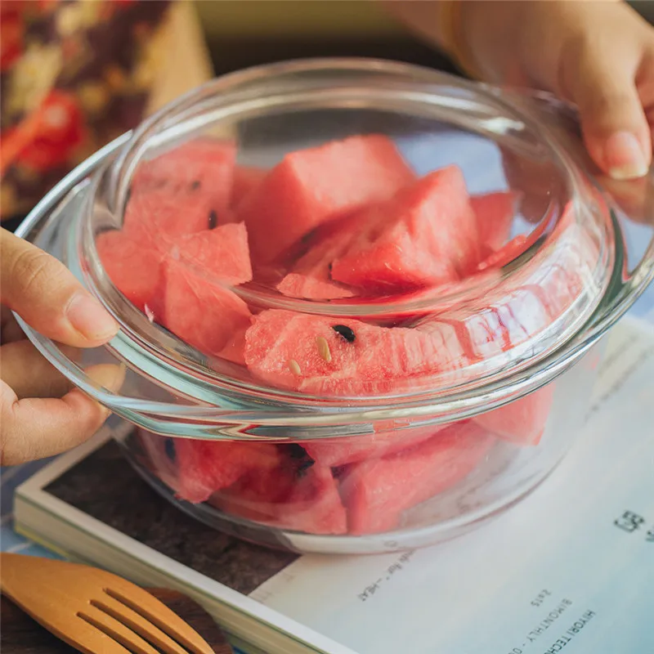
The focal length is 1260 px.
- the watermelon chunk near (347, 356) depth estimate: 43.6 cm.
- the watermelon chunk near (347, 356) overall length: 7.5 cm.
